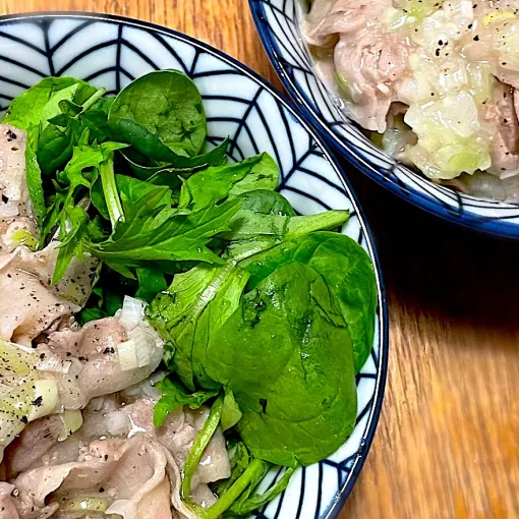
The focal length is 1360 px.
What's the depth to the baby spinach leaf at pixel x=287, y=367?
0.402 meters.

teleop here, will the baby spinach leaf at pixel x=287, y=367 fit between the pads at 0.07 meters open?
Yes.

